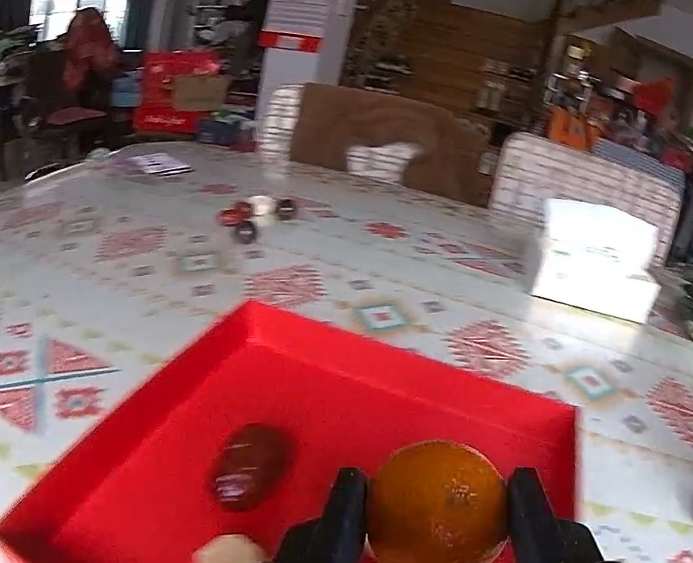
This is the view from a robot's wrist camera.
* **closer to camera (pixel (558, 173) vs pixel (462, 84)):** Pixel (558, 173).
* **pixel (294, 81) vs pixel (441, 387) nearer:** Pixel (441, 387).
* **pixel (690, 361) z-depth:** 0.426m.
* **pixel (311, 3) distance from viewpoint:** 2.393m.
* **pixel (615, 399) distance from viewpoint:** 0.350m.
